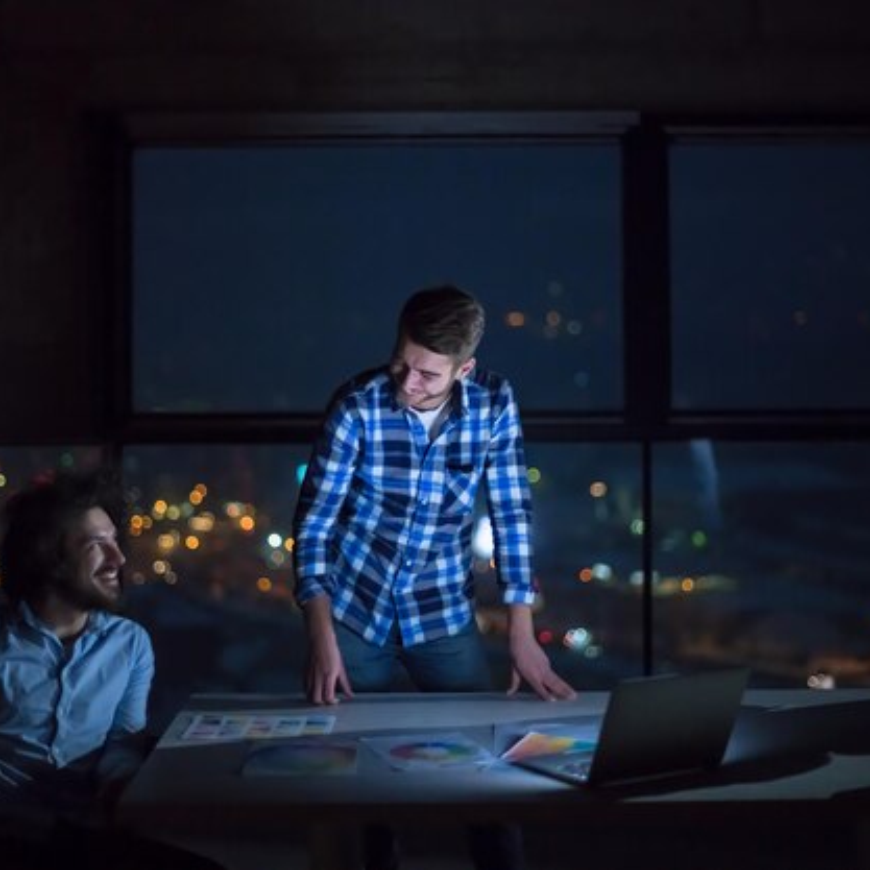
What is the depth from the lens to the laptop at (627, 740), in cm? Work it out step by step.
Opposite edges: (514, 762), (731, 738)
True size parallel to the image plane ~ 30.6 cm
Size in pixels = sqrt((731 - 514)**2 + (762 - 738)**2) = 218 px
Focal length ~ 1490 px
Distance = focal length * true size / size in pixels = 1490 * 30.6 / 218 = 209.1 cm
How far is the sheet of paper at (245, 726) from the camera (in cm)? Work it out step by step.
Opposite edges: (180, 729), (334, 725)
True size parallel to the image plane ~ 25.7 cm
Size in pixels = sqrt((334 - 180)**2 + (729 - 725)**2) = 154 px
Distance = focal length * true size / size in pixels = 1490 * 25.7 / 154 = 248.7 cm
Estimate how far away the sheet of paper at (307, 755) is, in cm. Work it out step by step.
Opposite edges: (246, 757), (358, 757)
True size parallel to the image plane ~ 16.8 cm
Size in pixels = 358 - 246 = 112 px
Distance = focal length * true size / size in pixels = 1490 * 16.8 / 112 = 223.5 cm
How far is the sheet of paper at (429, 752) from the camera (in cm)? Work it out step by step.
Opposite edges: (375, 754), (488, 748)
True size parallel to the image plane ~ 17.3 cm
Size in pixels = sqrt((488 - 375)**2 + (754 - 748)**2) = 113 px
Distance = focal length * true size / size in pixels = 1490 * 17.3 / 113 = 228.1 cm
